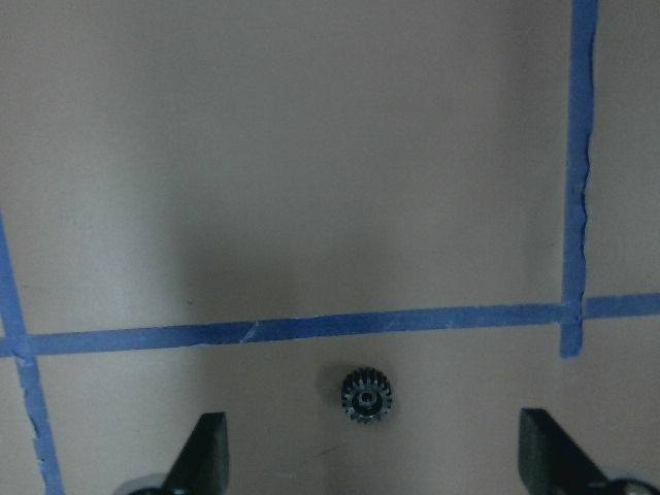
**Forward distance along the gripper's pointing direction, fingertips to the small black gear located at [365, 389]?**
That'd be 1.9in.

